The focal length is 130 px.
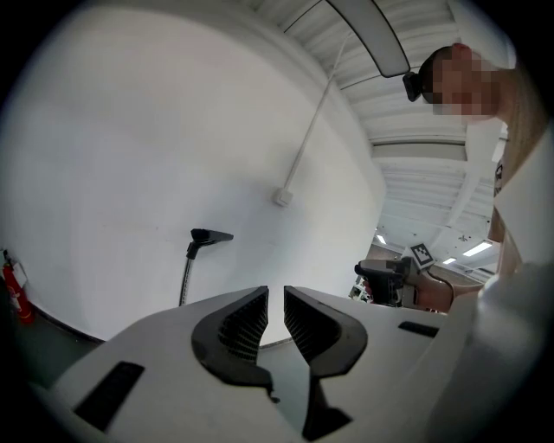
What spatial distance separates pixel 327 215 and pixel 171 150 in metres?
1.064

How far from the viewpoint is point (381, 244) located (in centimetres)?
431.6

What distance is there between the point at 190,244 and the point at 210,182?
0.279 meters

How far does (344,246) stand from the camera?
1288 mm

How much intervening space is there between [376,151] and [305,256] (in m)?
1.605

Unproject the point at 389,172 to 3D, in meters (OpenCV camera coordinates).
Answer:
(1.746, -0.753, 1.586)

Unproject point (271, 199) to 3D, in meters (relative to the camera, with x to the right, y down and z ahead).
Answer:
(-0.026, -0.120, 0.713)

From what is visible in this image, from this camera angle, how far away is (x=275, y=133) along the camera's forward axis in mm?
649

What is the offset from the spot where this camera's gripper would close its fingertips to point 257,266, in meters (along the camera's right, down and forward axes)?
(-0.117, 0.211, 0.632)

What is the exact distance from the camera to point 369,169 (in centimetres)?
136.0

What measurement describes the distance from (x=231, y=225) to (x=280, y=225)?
28.7 centimetres

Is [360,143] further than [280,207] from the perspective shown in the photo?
Yes

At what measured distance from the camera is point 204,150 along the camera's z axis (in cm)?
48.7

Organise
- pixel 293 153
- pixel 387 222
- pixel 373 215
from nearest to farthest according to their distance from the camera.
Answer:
1. pixel 293 153
2. pixel 373 215
3. pixel 387 222

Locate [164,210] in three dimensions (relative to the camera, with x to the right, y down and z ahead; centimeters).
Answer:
(-46.4, -4.4, 44.5)

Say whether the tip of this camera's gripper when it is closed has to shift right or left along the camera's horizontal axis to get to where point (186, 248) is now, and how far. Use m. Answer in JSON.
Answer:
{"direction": "left", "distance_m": 0.413}

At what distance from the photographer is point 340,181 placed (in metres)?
1.041

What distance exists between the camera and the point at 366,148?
1263 millimetres

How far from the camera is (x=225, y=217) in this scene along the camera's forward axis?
23.45 inches

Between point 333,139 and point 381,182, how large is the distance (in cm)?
141.6

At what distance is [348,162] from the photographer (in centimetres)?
107.3

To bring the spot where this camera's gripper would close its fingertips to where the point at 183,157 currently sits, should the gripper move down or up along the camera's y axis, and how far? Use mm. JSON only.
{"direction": "up", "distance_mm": 318}

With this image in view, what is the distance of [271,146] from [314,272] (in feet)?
3.366

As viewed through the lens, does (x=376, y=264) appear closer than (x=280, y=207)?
Yes

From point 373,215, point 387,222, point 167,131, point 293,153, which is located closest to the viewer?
point 167,131

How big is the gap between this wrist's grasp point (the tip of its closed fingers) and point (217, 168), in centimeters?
58.1

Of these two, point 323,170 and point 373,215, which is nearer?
point 323,170
